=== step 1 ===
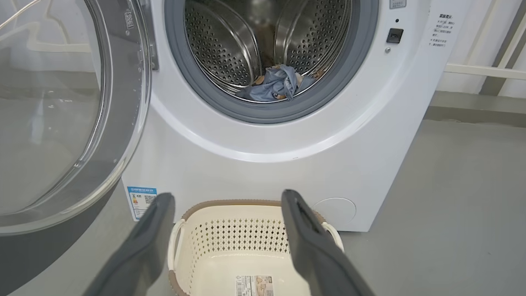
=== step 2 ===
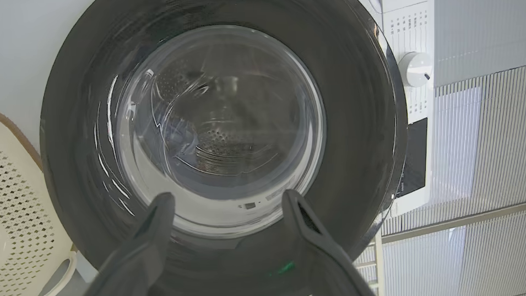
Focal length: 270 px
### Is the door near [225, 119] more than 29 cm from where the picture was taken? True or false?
True.

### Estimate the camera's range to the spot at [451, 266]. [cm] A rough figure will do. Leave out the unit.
173

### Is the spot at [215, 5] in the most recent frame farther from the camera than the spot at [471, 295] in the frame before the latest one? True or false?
False.

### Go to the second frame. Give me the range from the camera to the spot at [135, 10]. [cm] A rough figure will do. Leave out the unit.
33

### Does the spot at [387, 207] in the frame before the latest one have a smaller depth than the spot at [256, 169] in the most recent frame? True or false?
False.

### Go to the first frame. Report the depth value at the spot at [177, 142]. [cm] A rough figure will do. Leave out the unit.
48

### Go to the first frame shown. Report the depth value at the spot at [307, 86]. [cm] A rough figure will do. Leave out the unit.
49

